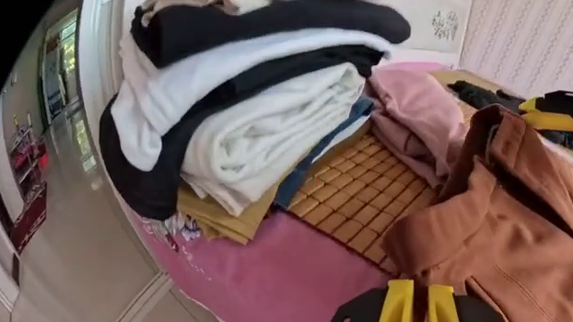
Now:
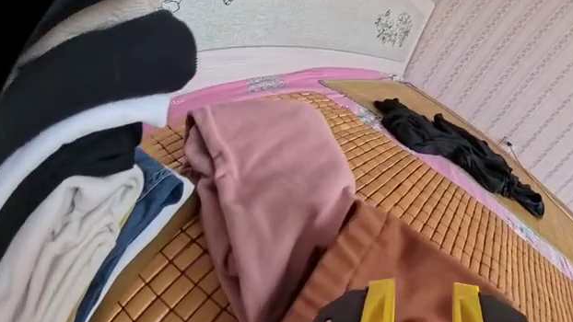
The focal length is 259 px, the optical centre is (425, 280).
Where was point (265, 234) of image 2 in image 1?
[433, 128]
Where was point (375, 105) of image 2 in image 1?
[449, 86]
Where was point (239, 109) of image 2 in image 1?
[390, 73]
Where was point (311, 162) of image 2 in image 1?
[441, 104]
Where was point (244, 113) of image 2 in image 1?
[393, 76]
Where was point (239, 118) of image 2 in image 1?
[391, 78]
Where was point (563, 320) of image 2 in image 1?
out of view
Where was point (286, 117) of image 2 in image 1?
[419, 79]
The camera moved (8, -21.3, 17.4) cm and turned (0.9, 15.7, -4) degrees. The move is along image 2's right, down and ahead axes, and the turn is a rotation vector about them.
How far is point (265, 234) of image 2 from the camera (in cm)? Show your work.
In image 1: (433, 128)
Lens distortion: too large to triangulate
Depth ≈ 22.6 cm
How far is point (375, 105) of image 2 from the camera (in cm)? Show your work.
In image 1: (449, 86)
Lens distortion: too large to triangulate
Depth ≈ 80.2 cm
